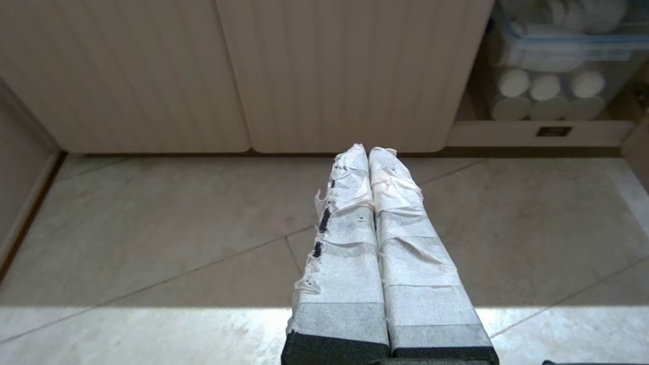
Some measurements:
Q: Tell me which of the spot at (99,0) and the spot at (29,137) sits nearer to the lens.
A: the spot at (99,0)
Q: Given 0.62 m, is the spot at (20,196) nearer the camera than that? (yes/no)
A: no
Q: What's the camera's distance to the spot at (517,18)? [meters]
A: 0.773 m
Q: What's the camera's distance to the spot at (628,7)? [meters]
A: 0.789 m
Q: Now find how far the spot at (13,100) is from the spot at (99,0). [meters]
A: 0.380 m
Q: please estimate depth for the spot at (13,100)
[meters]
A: 0.814 m
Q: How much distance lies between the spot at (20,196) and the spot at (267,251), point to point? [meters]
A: 0.522 m
